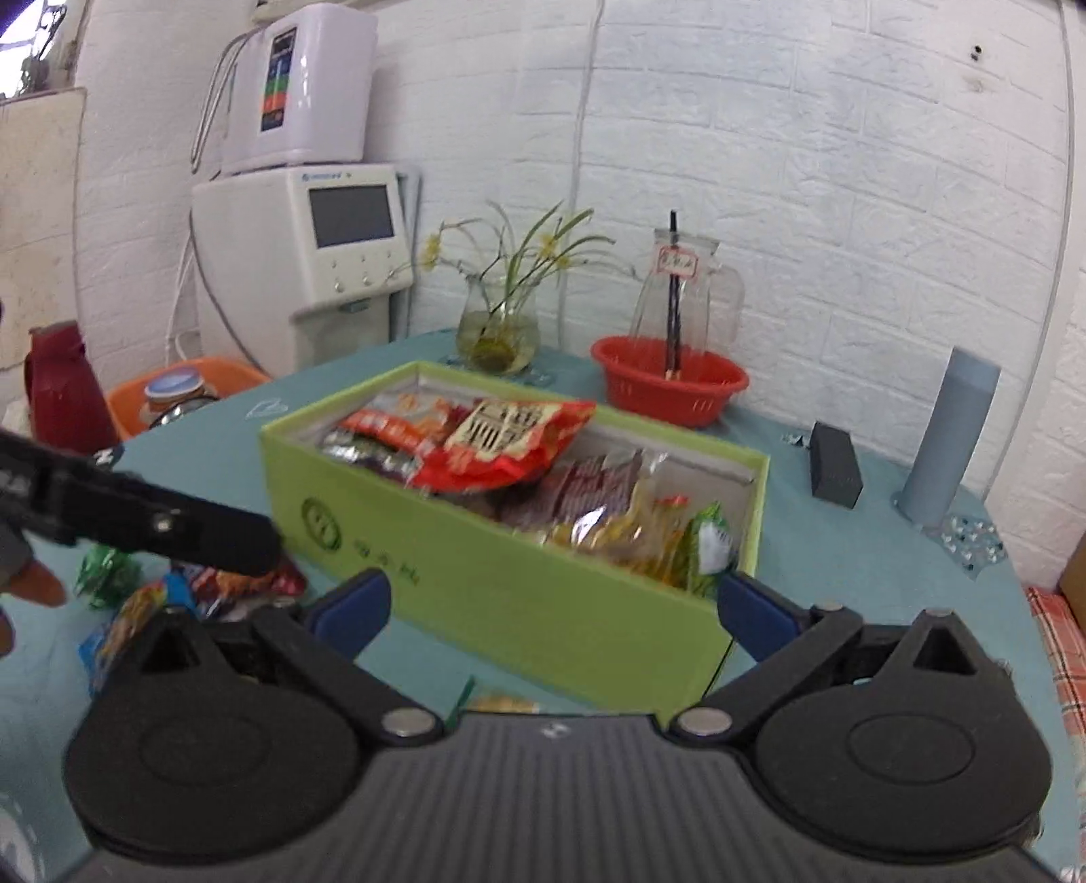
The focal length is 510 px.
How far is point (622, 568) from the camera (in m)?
0.233
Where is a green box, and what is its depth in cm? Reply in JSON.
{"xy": [582, 627], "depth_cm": 21.4}
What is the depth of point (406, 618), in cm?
27.3
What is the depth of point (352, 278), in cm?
69.9
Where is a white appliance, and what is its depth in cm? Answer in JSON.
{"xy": [303, 255], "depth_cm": 62.1}
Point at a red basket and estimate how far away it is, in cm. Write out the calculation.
Location: (684, 403)
Edges: (601, 364), (730, 398)
Apparent span = √((730 - 601)² + (398 - 364)²) = 133 px
True span ≈ 14.3 cm
Depth = focal length · true span / apparent span = 510 · 14.3 / 133 = 54.8 cm
